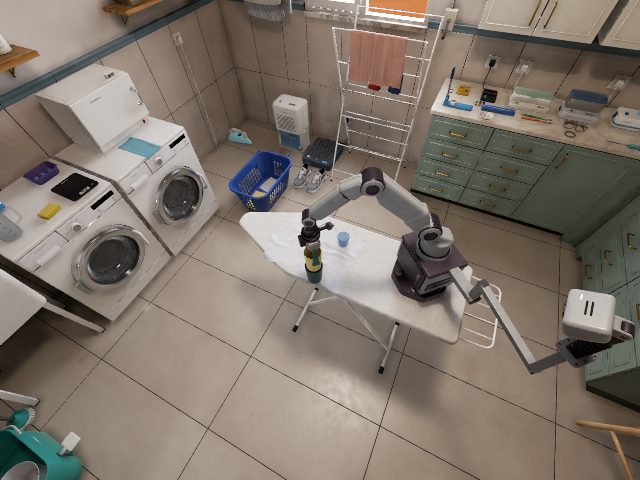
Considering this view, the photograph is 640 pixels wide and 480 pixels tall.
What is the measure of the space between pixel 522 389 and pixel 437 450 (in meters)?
0.66

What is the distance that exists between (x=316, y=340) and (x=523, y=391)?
1301 mm

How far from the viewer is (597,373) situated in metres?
1.65

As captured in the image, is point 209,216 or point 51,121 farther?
point 209,216

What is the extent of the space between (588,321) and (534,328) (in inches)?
71.87

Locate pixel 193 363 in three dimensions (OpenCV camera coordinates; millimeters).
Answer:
(-835, 815, 1945)

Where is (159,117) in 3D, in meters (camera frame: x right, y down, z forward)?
(-1.389, -1.060, 2.551)

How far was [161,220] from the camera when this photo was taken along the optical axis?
212.8 cm

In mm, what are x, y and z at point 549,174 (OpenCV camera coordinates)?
(1593, -455, 2046)

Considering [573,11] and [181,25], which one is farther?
[181,25]

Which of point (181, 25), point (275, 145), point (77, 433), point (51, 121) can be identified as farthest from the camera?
point (275, 145)

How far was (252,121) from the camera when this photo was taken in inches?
140.09

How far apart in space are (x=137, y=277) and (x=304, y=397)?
1.47m

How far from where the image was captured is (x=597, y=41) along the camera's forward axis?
1.80m

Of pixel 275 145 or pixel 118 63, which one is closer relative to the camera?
pixel 118 63

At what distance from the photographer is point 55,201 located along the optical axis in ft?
5.46

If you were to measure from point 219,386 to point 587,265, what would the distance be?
2.63 metres

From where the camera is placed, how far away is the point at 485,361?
189.8 cm

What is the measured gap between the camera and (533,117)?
1970mm

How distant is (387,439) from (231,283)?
1465mm

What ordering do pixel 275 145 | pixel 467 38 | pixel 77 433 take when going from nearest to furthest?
pixel 77 433 < pixel 467 38 < pixel 275 145

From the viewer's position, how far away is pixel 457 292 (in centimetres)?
123.7

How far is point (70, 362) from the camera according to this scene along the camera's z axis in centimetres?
197.2
